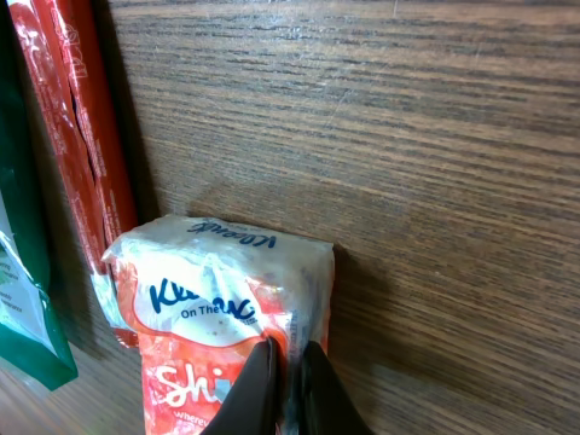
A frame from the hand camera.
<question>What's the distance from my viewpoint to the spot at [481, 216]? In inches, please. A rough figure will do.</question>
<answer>3 inches</answer>
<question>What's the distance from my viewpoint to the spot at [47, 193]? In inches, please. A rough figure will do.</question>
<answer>6 inches</answer>
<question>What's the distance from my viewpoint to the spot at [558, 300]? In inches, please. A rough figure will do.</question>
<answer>3 inches</answer>
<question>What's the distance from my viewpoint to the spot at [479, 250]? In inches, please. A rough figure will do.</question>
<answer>3 inches</answer>
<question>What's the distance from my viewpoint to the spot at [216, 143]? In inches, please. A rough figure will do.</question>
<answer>4 inches</answer>
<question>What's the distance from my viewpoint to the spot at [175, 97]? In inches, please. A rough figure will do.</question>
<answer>4 inches</answer>
